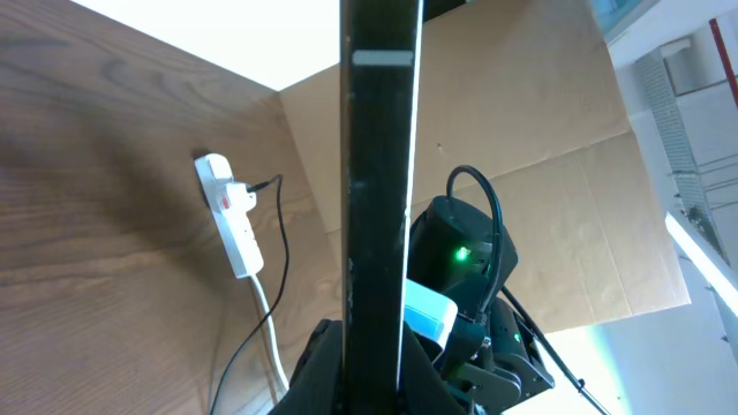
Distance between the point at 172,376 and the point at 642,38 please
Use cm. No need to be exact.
288 cm
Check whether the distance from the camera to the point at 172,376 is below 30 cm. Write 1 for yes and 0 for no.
0
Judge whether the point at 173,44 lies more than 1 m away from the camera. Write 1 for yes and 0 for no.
0
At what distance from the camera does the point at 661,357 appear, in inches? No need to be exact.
122 in
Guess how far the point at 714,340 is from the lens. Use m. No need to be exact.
2.99 m
